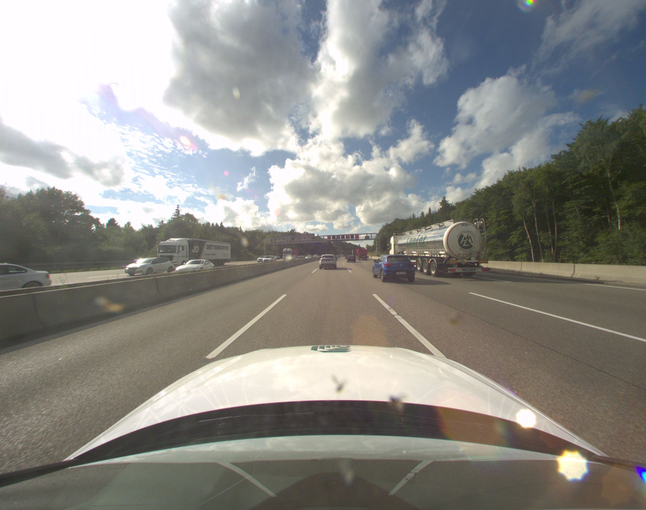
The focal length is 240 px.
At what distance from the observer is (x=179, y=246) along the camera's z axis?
29969mm

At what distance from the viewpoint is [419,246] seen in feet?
63.0

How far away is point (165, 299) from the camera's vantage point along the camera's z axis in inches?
345

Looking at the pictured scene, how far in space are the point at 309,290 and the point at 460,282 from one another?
796 centimetres

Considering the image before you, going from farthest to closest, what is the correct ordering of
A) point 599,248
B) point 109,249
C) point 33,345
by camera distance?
point 109,249 → point 599,248 → point 33,345

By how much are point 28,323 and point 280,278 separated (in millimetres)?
12223

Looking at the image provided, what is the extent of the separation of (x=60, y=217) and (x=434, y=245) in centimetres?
5605

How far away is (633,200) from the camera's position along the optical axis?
85.5 feet

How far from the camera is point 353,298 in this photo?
8600 millimetres

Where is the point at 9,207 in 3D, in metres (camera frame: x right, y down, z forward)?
(-36.84, -5.24, 27.98)

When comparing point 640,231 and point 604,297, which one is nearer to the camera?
point 604,297

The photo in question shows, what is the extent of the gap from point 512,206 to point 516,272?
3624 centimetres

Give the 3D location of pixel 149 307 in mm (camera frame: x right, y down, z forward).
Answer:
(-5490, 1648, 7458)

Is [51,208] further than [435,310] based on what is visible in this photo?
Yes

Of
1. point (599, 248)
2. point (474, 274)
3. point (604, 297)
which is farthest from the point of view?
point (599, 248)

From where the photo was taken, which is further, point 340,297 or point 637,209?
point 637,209

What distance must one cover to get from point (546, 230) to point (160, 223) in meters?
92.0

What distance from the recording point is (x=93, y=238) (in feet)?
150

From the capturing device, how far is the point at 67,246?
34318mm

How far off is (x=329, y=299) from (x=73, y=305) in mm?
6680

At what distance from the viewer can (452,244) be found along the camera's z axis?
543 inches

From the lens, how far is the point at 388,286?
11.7m

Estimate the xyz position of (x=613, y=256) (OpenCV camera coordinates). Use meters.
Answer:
(30.61, 0.35, 25.84)
